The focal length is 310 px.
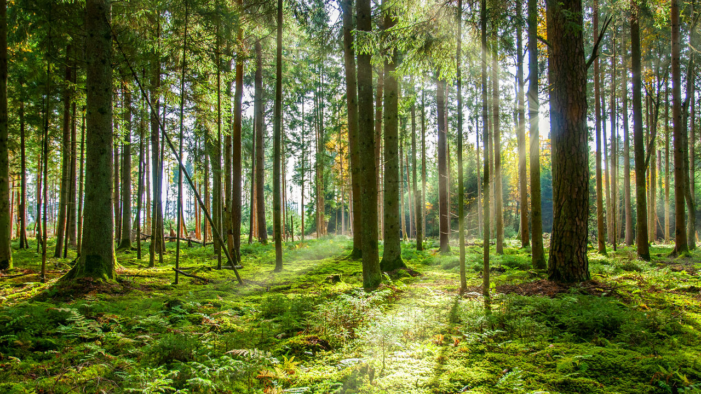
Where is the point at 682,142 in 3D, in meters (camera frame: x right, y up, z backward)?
(10.58, 1.75, -9.83)

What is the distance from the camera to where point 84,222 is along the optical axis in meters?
6.38

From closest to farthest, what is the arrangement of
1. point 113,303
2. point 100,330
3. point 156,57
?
1. point 100,330
2. point 113,303
3. point 156,57

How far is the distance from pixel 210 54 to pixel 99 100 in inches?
114

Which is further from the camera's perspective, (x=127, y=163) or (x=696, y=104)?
(x=696, y=104)

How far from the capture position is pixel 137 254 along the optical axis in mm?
11375

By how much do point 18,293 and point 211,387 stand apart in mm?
5437

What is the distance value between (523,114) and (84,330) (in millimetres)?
11734

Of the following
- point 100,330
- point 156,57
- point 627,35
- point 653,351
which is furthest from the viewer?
point 627,35

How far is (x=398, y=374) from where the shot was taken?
9.38 feet

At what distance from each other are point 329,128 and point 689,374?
1434cm

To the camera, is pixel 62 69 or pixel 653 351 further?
pixel 62 69

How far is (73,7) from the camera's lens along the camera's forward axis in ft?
26.1

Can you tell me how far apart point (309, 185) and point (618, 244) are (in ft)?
73.1

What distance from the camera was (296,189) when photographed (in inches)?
1574

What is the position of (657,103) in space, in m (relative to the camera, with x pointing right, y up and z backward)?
(10.86, 3.32, -10.91)

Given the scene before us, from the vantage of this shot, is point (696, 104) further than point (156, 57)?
Yes

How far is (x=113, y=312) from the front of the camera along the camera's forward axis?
4711 millimetres

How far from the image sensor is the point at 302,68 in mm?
10703

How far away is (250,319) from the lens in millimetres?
4730

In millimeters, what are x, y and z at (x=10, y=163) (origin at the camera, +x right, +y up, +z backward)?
(-18341, 1785, -16625)

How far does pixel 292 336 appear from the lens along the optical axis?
160 inches

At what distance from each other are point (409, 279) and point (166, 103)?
8.15 meters
